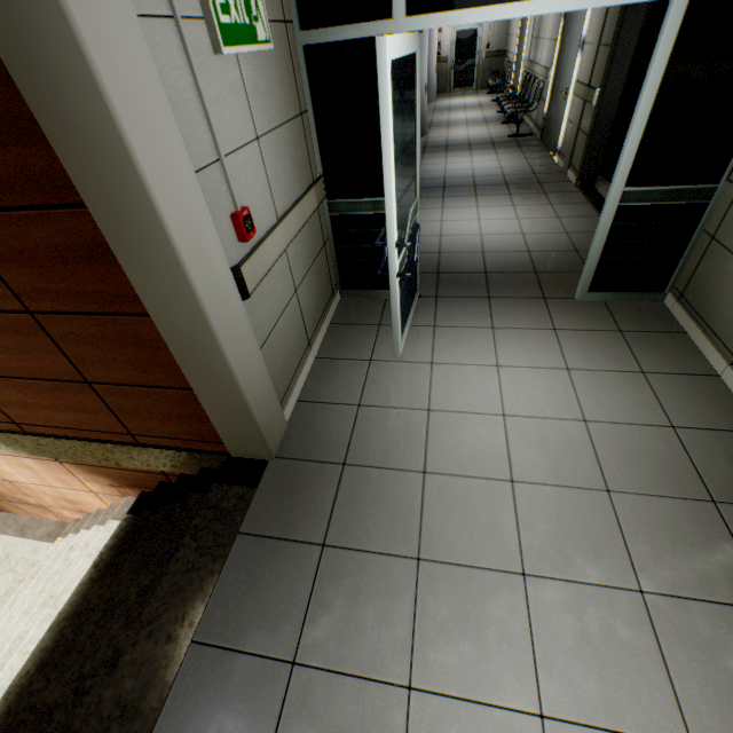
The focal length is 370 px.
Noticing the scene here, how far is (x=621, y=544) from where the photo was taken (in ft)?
5.95

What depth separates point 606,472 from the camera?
6.90 ft

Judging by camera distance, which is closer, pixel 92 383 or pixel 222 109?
pixel 222 109

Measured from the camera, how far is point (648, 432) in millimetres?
2273

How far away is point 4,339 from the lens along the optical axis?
206 centimetres

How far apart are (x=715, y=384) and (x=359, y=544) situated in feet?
8.60

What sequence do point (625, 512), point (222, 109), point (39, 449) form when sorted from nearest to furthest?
point (222, 109) < point (625, 512) < point (39, 449)

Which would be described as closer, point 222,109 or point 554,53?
point 222,109

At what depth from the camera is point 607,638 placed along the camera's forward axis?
1547 mm

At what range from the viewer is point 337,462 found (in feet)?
7.63

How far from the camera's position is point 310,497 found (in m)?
2.16

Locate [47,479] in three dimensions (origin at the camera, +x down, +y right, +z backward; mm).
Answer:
(1038, -2934, -3371)

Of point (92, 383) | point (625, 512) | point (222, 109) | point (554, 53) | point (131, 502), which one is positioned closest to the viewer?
point (222, 109)

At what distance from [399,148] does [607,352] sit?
2.15 meters

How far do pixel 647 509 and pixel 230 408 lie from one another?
7.58 feet

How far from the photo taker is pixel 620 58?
14.8 feet

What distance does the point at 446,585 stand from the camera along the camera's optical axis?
1.75 meters

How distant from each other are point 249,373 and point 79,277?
0.87 metres

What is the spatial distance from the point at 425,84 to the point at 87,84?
382 inches

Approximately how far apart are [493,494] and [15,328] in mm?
2772

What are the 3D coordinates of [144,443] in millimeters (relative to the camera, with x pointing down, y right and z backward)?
(546, -1565, -2588)

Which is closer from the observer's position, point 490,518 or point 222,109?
point 222,109

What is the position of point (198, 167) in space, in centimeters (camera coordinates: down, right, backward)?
(-86, -73, -159)
